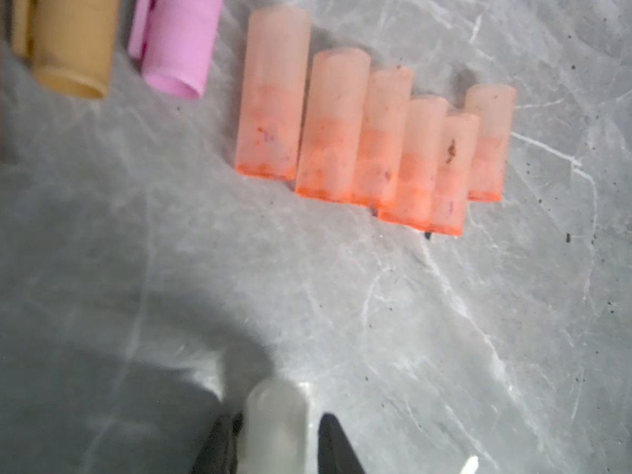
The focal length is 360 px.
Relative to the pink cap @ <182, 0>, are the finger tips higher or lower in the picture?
Lower.

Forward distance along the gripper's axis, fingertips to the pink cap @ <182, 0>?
24 mm.

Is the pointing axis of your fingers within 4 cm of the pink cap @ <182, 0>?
No.

